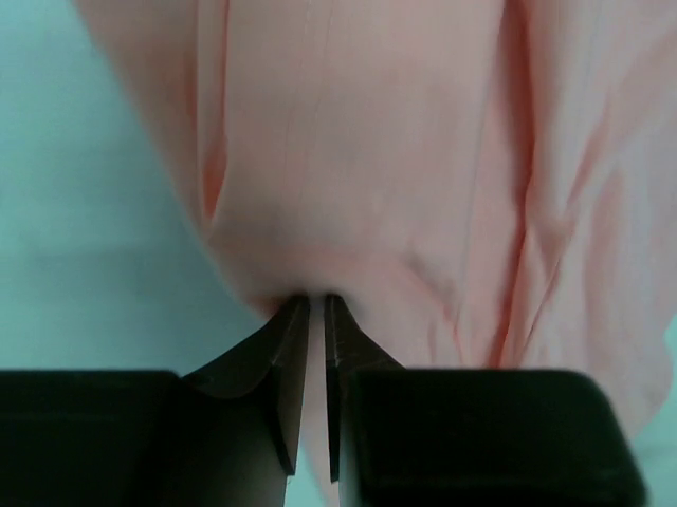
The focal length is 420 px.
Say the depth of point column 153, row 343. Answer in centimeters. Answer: 13.9 cm
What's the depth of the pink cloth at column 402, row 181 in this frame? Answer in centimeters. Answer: 14.0 cm
